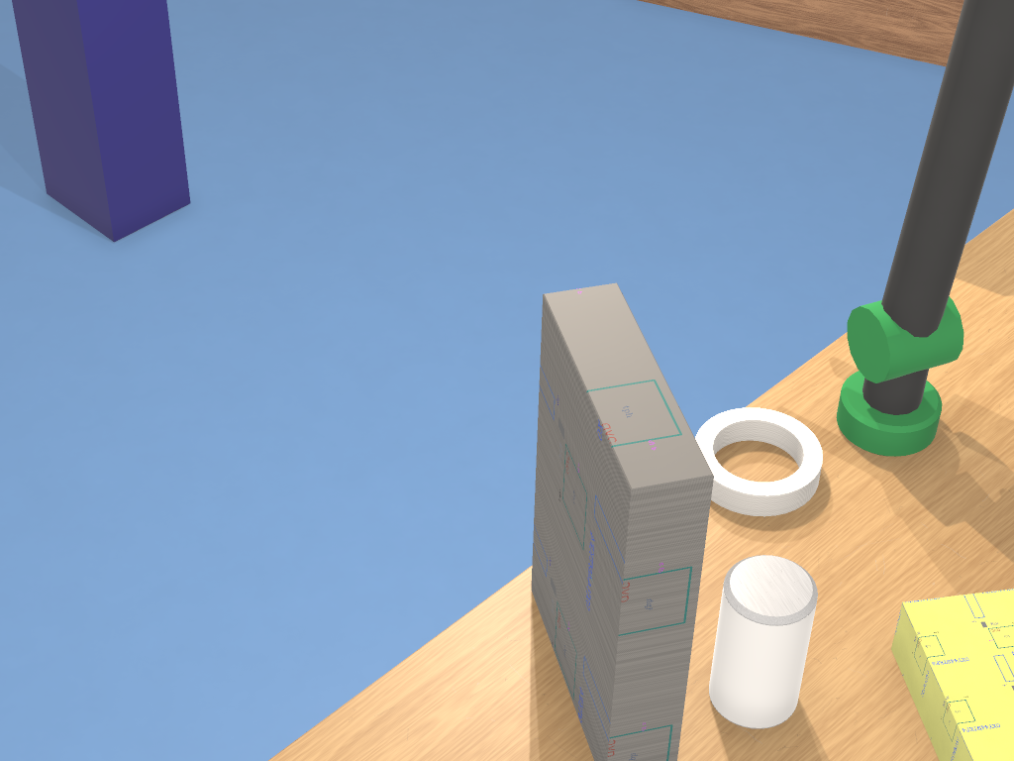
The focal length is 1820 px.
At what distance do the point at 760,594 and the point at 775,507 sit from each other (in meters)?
0.23

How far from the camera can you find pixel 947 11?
12.034 ft

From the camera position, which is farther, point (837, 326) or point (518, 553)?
point (837, 326)

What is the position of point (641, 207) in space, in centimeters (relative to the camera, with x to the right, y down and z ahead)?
(24.8, -31.9, 335.0)

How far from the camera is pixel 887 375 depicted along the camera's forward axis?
4.882 ft

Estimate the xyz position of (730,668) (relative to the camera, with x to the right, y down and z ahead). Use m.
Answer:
(0.160, 0.205, 1.297)

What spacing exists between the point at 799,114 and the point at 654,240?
0.53 meters

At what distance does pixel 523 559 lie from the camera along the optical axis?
2676mm

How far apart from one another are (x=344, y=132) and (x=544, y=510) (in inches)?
89.93

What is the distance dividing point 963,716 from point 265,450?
1722 mm

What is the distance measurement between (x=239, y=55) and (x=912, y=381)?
2472mm

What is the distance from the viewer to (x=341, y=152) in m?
3.47

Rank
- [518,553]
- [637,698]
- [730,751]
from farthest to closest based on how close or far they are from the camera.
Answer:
[518,553] → [730,751] → [637,698]

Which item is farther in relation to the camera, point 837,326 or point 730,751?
point 837,326

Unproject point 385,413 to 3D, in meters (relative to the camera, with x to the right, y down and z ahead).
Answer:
(-0.194, 0.053, 2.911)

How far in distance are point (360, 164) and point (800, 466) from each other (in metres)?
2.06

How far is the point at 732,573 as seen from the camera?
128.1 centimetres

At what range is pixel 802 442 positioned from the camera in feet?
5.01

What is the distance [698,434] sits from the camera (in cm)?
153.4

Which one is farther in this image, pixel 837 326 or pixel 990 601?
pixel 837 326

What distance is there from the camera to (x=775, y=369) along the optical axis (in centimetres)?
301.2

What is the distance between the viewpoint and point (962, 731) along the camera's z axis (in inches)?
49.74

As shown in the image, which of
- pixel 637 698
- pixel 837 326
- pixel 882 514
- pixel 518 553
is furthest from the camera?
pixel 837 326
